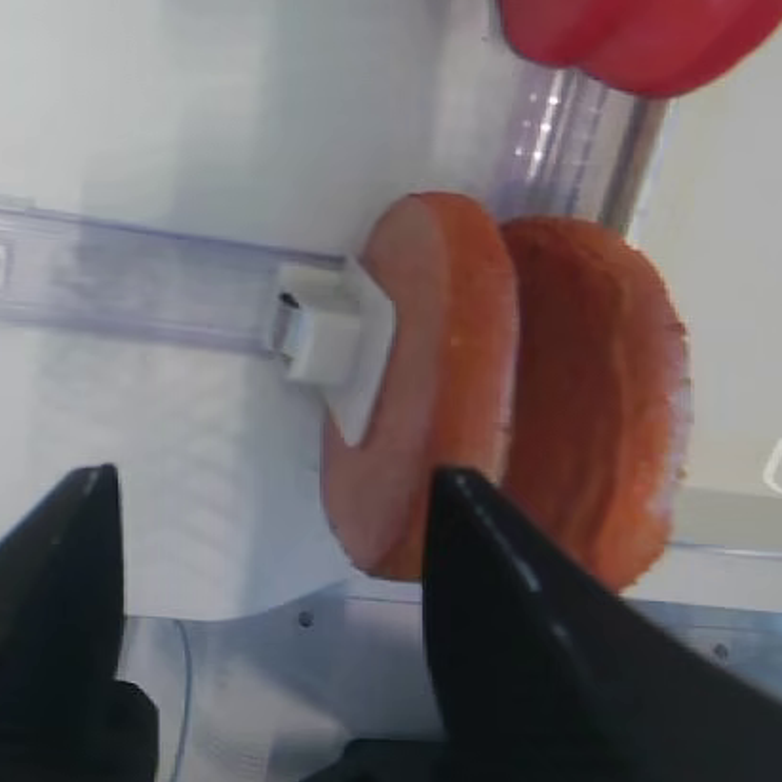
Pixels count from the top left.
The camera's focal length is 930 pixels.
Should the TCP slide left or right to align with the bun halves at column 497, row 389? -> right
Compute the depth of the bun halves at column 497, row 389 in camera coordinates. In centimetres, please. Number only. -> 19.0
